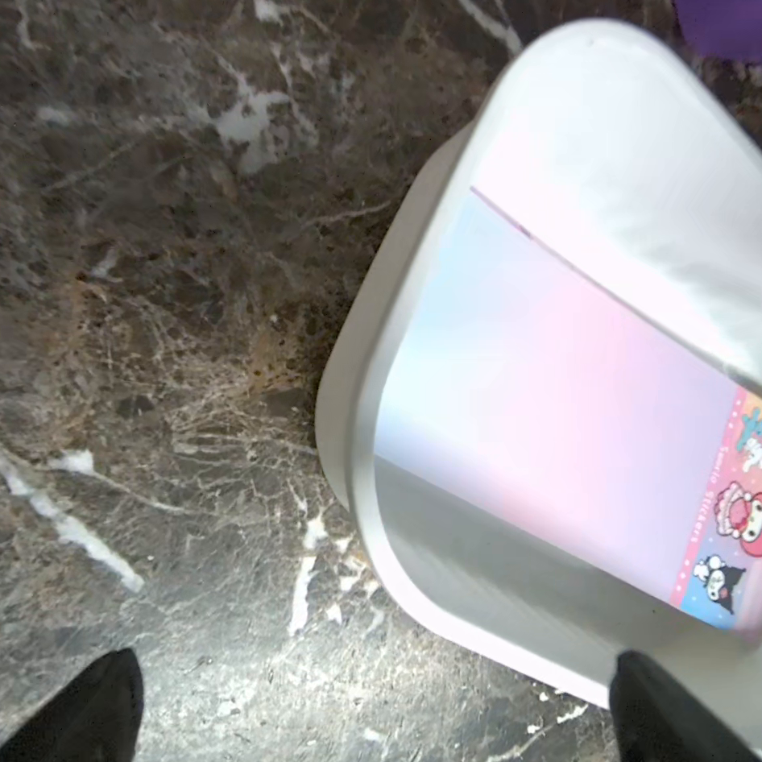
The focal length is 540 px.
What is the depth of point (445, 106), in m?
0.204
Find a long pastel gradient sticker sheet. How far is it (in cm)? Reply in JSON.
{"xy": [548, 408], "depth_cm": 22.9}
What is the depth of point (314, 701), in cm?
19.3
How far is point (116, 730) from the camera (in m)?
0.089
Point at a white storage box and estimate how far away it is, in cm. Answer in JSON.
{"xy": [602, 143], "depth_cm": 18.0}
